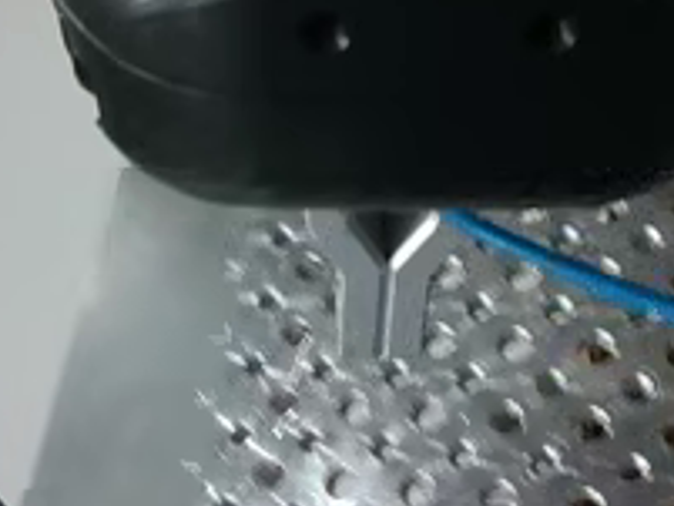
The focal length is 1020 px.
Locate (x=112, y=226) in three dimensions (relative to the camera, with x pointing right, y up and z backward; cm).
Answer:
(-7.0, 0.8, -31.7)

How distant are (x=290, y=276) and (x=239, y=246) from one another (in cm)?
2.0

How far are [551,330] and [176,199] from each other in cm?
12.3

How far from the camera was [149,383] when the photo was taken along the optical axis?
289mm

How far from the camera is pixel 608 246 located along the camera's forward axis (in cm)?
26.7

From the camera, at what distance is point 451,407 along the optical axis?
26.2 centimetres

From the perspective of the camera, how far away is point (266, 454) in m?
0.270

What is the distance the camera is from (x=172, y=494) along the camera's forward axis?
27.2 cm

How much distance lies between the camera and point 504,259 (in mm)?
275

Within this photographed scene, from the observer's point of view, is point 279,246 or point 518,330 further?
point 279,246

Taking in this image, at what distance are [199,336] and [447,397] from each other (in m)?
0.075

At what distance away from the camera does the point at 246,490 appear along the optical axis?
0.267 metres

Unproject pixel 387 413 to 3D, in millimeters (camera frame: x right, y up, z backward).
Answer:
(13, -42, -266)

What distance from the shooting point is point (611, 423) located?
0.248 m

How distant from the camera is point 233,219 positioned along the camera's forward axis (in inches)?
12.06

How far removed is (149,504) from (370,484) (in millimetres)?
62

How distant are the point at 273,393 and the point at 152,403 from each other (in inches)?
1.42

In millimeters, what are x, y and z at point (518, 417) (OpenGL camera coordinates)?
(45, -41, -256)

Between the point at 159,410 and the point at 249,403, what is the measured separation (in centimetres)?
2.7

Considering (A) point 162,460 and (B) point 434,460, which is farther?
(A) point 162,460
